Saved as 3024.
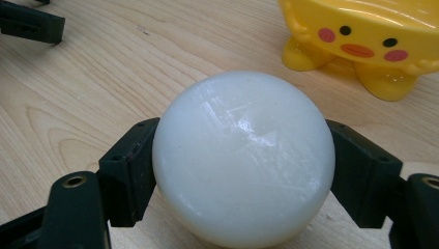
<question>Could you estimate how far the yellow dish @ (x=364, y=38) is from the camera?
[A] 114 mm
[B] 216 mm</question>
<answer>A</answer>
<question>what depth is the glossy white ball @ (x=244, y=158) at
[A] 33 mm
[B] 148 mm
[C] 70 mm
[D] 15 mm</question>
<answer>C</answer>
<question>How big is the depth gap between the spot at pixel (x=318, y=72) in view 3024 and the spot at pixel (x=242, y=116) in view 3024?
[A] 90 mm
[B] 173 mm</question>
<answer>A</answer>
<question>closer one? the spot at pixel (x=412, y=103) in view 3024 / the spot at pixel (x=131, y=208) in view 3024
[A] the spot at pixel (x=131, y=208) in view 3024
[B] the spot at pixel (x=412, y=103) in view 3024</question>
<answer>A</answer>
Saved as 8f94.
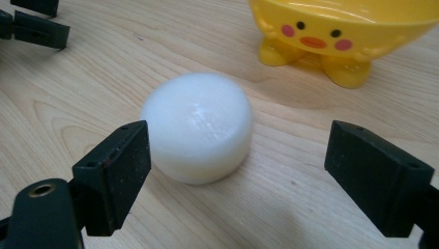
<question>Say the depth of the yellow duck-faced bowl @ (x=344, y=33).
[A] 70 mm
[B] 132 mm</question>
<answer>B</answer>
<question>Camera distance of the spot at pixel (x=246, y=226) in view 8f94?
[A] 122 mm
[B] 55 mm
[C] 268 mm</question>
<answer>A</answer>
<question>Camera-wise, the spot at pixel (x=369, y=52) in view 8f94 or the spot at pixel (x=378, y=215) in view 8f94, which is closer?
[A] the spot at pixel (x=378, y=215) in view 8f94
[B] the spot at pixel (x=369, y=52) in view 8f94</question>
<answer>A</answer>
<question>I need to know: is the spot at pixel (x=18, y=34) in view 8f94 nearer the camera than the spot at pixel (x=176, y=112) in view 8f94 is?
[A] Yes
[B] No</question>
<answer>B</answer>
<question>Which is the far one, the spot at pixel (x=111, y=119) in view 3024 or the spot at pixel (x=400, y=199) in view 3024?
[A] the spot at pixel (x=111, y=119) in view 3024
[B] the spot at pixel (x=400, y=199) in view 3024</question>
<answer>A</answer>
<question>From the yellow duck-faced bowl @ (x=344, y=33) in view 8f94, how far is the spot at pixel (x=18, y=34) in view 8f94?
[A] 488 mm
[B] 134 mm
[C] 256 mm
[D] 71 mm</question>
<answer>C</answer>
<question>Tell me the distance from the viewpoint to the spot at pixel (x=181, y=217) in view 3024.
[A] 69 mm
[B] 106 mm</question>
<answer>A</answer>
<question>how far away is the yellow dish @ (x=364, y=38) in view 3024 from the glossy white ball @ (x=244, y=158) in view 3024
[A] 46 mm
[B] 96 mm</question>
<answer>B</answer>
